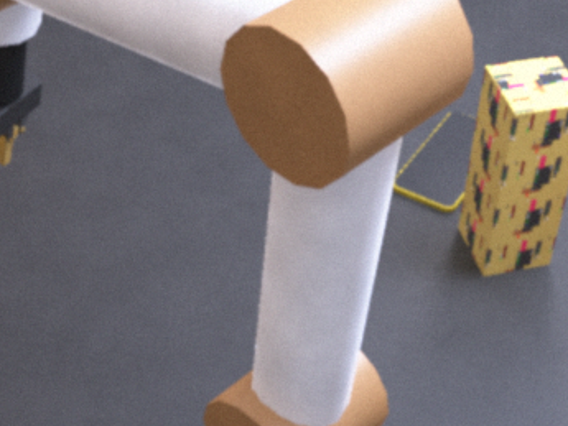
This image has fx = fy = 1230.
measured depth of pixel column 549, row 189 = 114.3 cm
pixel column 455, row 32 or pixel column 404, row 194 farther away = Pixel column 404, row 194
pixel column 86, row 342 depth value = 112.9 cm
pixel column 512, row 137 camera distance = 108.5 cm
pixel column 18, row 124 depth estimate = 108.8 cm
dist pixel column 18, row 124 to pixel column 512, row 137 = 42.9 cm
